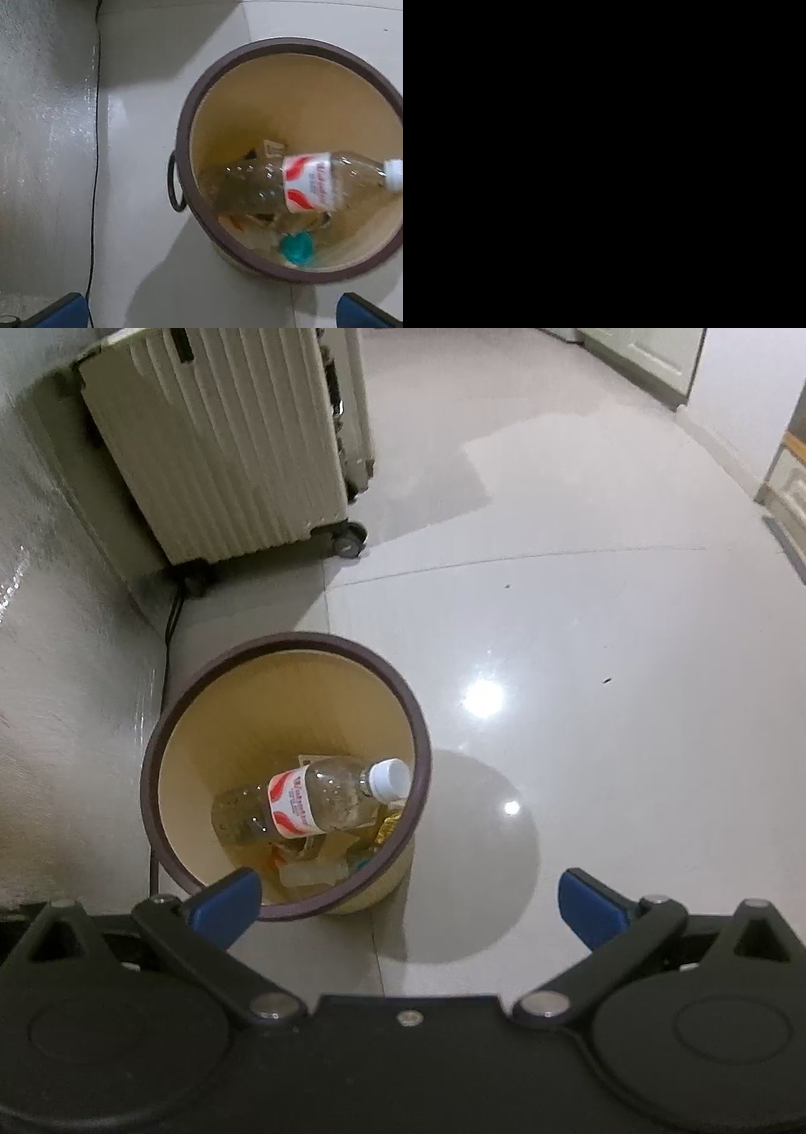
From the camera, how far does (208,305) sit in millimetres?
521

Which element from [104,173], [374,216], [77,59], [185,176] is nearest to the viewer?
[185,176]

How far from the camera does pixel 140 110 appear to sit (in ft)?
2.064

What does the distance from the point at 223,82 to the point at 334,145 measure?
186 millimetres

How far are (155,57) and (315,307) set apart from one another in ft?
1.651

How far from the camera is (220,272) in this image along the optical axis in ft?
1.767

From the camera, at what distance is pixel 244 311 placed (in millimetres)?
518

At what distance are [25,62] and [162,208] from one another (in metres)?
0.324

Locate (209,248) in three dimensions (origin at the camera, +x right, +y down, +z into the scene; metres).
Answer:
(0.013, 0.126, 0.550)

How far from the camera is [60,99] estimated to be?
408mm

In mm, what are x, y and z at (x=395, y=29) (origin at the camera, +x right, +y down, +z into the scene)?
(417, -307, 713)

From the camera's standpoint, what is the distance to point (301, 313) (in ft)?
1.696

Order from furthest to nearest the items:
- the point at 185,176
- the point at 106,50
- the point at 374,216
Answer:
the point at 106,50 → the point at 374,216 → the point at 185,176

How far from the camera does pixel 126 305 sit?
52.0 centimetres

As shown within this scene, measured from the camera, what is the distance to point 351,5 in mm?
732

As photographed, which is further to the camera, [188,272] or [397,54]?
[397,54]

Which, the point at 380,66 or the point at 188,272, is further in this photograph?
the point at 380,66

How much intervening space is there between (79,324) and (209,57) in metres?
0.603

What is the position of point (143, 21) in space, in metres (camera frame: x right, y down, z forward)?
(-0.114, -0.281, 0.698)

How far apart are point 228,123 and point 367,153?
166 mm

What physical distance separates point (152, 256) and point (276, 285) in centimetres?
19.0

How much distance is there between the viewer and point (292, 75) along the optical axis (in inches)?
15.82

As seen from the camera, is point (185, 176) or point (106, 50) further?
point (106, 50)
